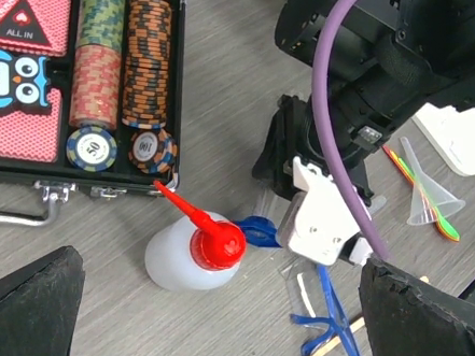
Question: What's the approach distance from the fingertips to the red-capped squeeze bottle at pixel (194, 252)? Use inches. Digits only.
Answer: 4

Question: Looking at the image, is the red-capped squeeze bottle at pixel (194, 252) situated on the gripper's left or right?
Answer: left

